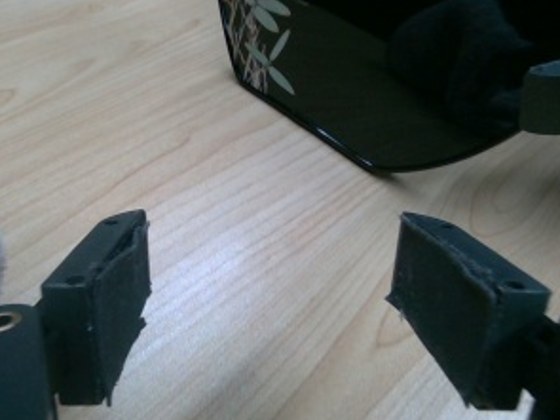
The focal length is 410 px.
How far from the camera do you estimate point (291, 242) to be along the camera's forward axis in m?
0.173

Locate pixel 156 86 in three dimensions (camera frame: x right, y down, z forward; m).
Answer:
(-0.071, -0.070, 0.230)

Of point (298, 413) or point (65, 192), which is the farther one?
point (65, 192)

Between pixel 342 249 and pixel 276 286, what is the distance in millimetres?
34

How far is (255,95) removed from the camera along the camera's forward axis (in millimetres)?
236

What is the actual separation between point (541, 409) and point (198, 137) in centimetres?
17.5

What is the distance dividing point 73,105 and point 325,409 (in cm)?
18.9

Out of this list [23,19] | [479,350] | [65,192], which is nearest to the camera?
[479,350]

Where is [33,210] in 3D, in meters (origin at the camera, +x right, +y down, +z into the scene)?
(-0.104, 0.000, 0.163)

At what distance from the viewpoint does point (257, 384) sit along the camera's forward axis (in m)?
0.133

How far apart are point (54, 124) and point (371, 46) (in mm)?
156

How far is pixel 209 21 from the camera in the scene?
28.6 centimetres

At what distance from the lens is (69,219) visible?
6.41 inches

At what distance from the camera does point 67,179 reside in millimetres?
176

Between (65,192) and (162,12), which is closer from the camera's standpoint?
(65,192)

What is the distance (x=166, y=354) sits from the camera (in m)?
0.135

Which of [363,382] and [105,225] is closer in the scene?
[105,225]

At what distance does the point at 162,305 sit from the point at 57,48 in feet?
0.624

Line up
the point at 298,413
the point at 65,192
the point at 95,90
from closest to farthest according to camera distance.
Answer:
1. the point at 298,413
2. the point at 65,192
3. the point at 95,90

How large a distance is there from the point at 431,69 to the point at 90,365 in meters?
0.162

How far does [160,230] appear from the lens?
0.166 meters

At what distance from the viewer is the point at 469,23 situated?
0.157 m

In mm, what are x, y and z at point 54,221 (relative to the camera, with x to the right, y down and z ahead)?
(-94, 5, 161)
